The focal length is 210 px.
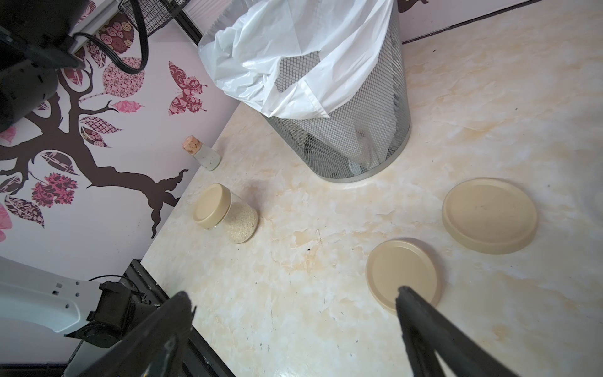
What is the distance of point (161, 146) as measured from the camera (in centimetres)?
74.4

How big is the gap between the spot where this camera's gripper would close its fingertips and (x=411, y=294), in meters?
0.049

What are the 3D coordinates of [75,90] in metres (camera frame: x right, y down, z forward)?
(-0.601, -0.232, 0.579)

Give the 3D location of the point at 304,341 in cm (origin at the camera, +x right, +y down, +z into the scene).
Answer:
(1.4, 21.0, 29.8)

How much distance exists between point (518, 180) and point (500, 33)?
0.295 metres

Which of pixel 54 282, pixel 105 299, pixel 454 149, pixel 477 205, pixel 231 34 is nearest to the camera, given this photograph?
pixel 231 34

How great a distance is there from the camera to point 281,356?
304 millimetres

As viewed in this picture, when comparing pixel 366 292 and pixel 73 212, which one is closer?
pixel 366 292

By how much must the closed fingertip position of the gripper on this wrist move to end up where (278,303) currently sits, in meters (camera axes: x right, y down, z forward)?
(-0.026, 0.136, 0.252)

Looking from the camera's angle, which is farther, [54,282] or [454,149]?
[54,282]

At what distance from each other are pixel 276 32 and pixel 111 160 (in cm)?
71.6

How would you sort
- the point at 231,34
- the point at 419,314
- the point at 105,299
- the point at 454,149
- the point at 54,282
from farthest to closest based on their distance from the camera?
the point at 105,299 > the point at 54,282 > the point at 454,149 > the point at 231,34 > the point at 419,314

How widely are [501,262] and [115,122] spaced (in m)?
0.916

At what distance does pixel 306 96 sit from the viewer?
0.227 meters

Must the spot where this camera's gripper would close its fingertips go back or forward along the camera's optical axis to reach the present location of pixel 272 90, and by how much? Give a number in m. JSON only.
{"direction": "forward", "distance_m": 0.127}

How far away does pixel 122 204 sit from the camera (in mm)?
674

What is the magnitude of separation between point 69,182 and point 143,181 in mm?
174

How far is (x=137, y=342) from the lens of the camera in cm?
6.7

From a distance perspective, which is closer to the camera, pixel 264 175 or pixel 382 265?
pixel 382 265

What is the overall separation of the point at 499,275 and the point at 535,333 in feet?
0.158

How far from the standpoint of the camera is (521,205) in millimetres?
234

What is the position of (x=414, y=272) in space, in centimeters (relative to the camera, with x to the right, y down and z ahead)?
(14.8, 10.4, 25.9)

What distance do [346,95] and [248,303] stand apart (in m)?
0.355

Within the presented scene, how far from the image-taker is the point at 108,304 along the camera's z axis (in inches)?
15.34

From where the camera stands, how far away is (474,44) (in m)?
0.402

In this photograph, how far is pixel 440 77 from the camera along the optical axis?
0.405 metres

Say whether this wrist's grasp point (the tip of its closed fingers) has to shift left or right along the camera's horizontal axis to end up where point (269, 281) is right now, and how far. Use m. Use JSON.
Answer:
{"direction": "left", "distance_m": 0.044}
